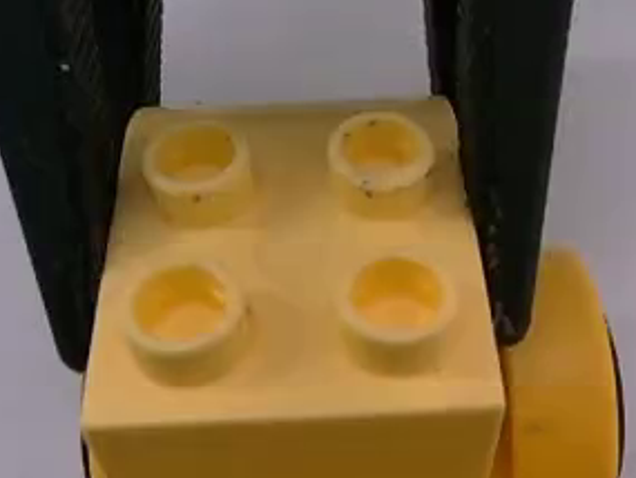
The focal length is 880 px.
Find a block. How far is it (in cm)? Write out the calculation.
Position in the image: (293, 365)
Endpoints: (97, 322), (487, 307)
Apparent span = √((487 − 97)² + (322 − 307)²) = 390 px
True span ≈ 3.3 cm
Distance from the camera = focal length × true span / apparent span = 880 × 3.3 / 390 = 7.4 cm
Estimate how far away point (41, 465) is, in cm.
12.3
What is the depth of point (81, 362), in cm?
8.0
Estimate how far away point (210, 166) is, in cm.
8.3
